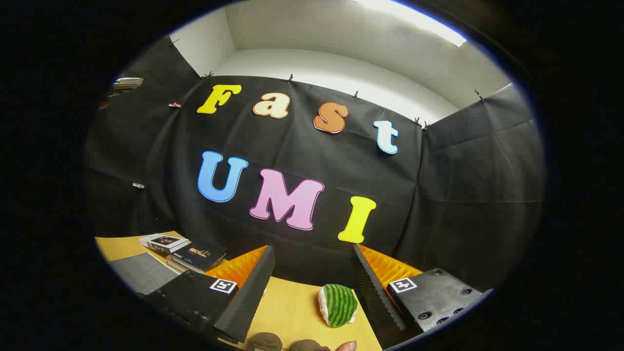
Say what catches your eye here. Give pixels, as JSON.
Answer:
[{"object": "yellow wooden desk", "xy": [292, 312]}]

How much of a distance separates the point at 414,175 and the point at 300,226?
82.1cm

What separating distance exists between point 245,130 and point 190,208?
66.3cm

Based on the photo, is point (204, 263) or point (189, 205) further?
point (189, 205)

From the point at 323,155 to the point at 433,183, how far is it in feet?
2.315

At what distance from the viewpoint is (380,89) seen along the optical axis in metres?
1.182

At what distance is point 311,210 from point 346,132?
0.564 meters

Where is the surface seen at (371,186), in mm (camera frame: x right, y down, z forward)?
(319, 32, 887)

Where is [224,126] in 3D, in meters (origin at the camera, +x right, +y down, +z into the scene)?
(-0.594, -0.408, 0.852)

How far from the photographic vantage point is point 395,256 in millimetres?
835

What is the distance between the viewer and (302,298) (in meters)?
0.523

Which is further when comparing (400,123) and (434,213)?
(400,123)

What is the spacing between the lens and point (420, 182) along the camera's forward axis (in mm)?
897

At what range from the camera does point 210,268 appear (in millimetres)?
421

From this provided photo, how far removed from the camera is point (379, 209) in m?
0.878

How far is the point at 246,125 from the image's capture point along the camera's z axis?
33.99 inches

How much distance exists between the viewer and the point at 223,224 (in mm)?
781

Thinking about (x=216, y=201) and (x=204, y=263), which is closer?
(x=204, y=263)
